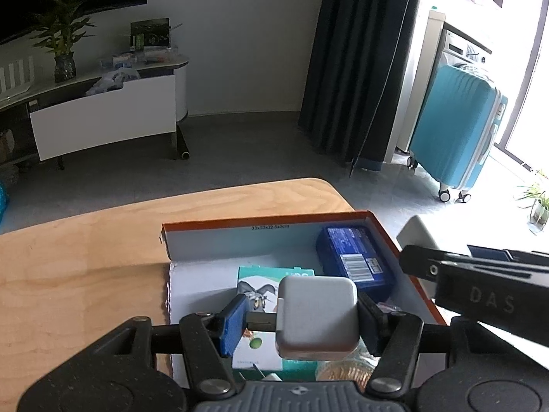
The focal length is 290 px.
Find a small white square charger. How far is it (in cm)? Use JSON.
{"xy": [318, 318], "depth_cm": 12.2}
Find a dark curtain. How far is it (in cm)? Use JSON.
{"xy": [361, 65], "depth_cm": 100.7}
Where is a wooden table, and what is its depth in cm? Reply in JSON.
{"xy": [70, 279], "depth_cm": 22.9}
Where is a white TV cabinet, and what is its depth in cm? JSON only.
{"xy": [105, 116], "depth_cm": 77.1}
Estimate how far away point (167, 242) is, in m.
0.256
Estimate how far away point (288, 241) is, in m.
0.298
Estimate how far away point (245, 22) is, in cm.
110.0
